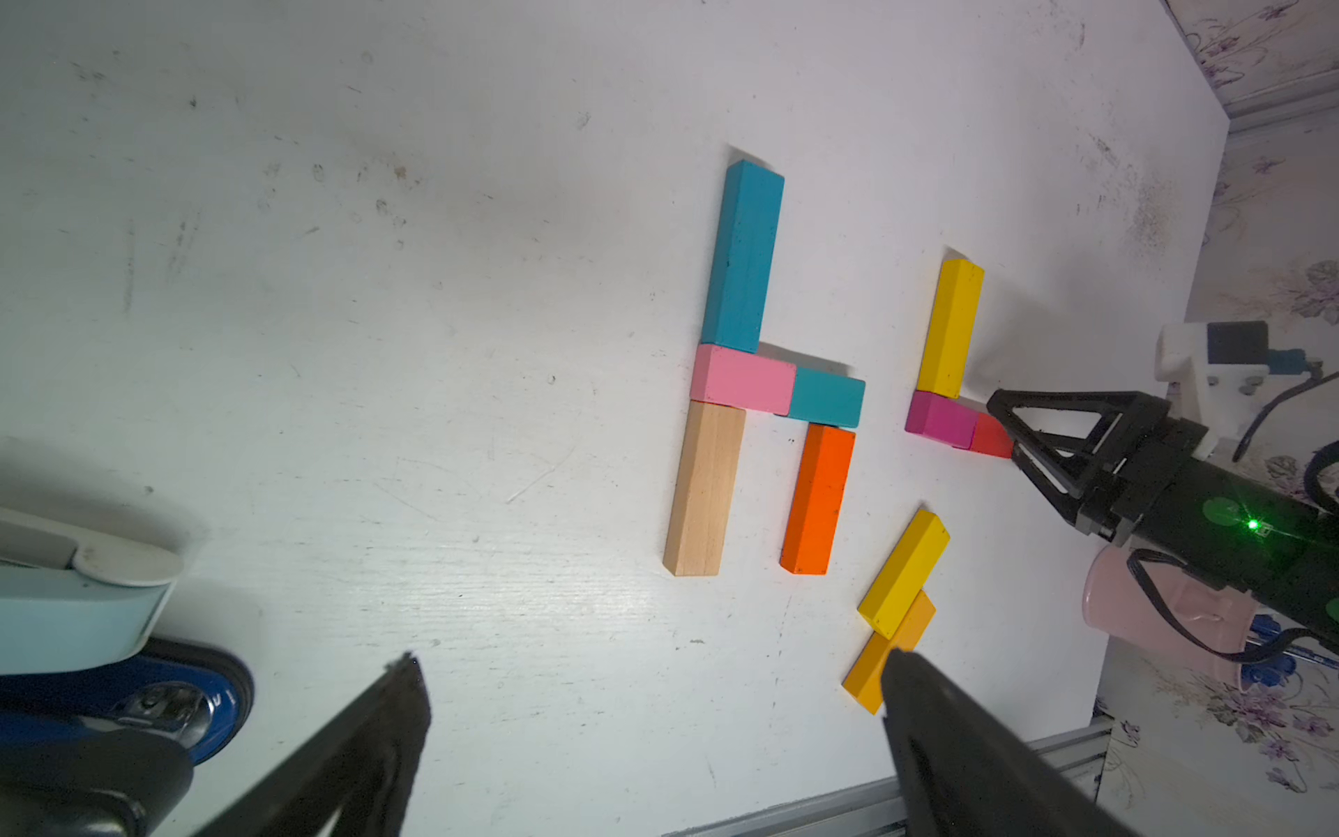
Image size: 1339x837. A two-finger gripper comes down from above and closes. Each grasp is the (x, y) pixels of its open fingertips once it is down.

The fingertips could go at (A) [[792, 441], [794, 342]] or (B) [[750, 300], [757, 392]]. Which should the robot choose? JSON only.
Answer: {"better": "A", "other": "too_narrow"}

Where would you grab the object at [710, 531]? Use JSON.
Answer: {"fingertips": [[776, 345], [780, 432]]}

